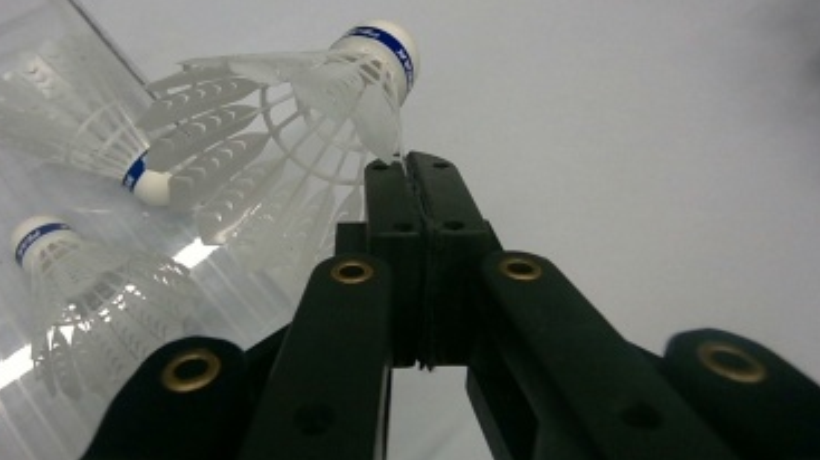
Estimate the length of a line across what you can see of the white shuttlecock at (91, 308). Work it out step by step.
Physical size ≈ 6.5 cm
Opposite edges: (63, 390), (113, 247)
Apparent size = sqrt((113 - 63)^2 + (390 - 247)^2) = 151 px
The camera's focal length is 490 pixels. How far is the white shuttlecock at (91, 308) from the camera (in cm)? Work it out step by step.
Depth = focal length * physical size / apparent size = 490 * 6.5 / 151 = 21.1 cm
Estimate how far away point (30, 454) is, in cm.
19.7
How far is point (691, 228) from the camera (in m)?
0.28
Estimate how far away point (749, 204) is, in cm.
29.1
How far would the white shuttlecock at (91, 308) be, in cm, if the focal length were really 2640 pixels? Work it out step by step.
Depth = focal length * physical size / apparent size = 2640 * 6.5 / 151 = 113.6 cm
